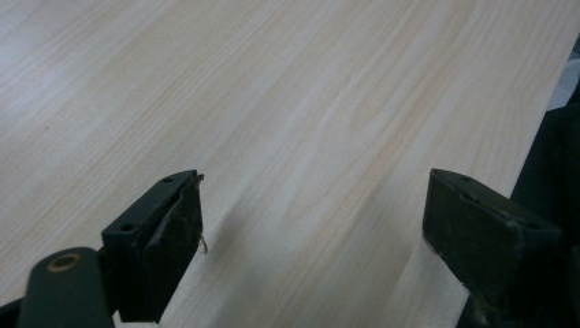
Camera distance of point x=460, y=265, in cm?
7.9 cm or so.
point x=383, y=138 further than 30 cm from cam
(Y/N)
N
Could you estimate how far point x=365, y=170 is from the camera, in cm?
Roughly 12.4 cm.
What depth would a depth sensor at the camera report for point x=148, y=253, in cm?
It's 6.3 cm away.
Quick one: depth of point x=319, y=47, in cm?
Close to 14.9 cm.
